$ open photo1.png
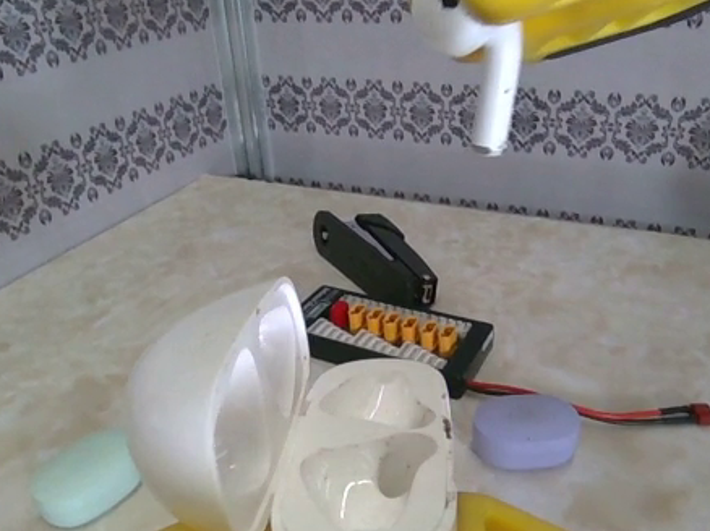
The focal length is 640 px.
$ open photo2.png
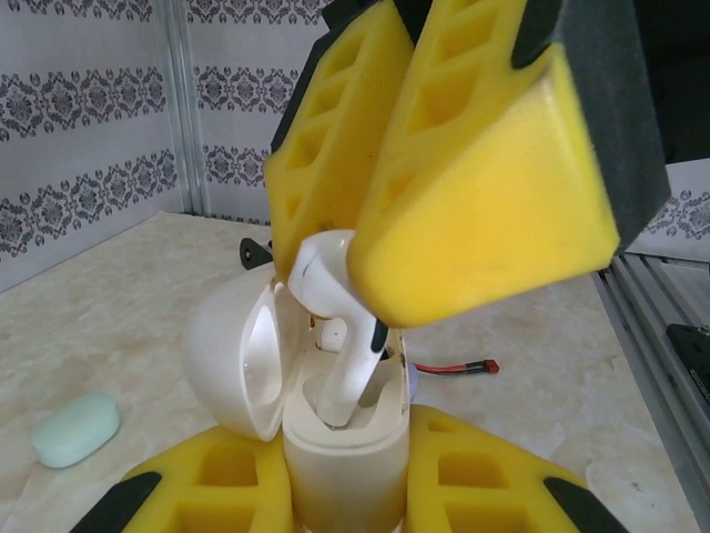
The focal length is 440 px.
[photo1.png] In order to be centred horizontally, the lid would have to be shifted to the right.
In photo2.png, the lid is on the left.
